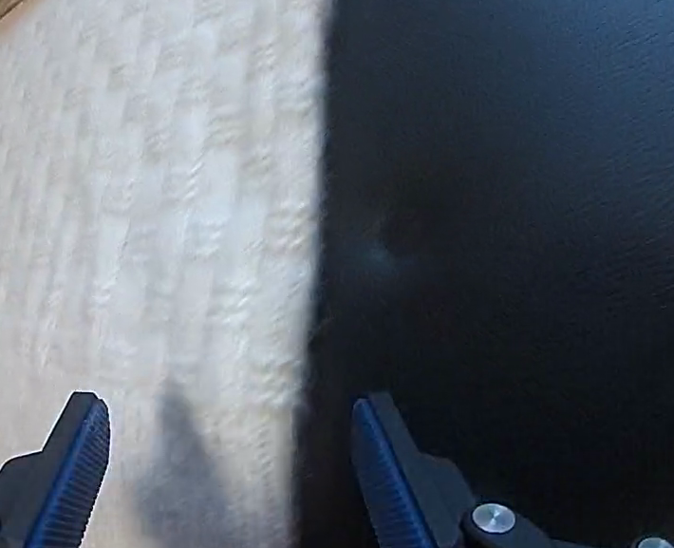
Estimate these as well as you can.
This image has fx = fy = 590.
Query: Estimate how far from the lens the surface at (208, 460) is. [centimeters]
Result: Maybe 14.7 centimeters.
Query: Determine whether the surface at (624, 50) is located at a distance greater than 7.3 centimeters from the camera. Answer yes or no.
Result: Yes
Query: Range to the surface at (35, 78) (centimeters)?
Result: About 27.4 centimeters from the camera.
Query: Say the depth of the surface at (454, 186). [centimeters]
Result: 13.4 centimeters from the camera.
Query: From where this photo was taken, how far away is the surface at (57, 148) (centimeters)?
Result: That's 23.4 centimeters.
